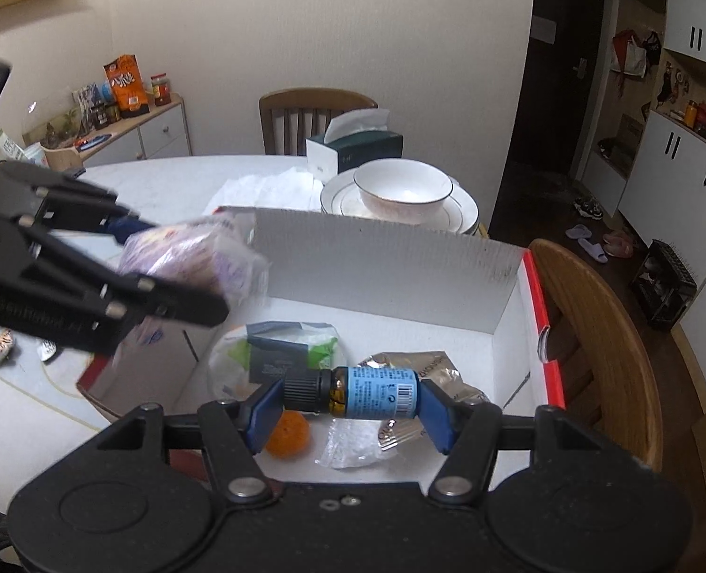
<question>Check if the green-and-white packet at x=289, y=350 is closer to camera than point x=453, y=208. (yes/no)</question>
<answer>yes</answer>
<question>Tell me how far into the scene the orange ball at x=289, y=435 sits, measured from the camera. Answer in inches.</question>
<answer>Somewhere near 8.9 in.</answer>
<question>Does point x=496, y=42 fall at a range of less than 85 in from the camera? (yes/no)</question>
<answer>yes</answer>
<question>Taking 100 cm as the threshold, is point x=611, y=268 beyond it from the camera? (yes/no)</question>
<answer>yes</answer>
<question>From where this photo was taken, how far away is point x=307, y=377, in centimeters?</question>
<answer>Around 13.5 cm.</answer>
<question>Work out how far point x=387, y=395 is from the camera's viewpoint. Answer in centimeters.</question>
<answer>The camera is 13.2 cm from point x=387, y=395.</answer>
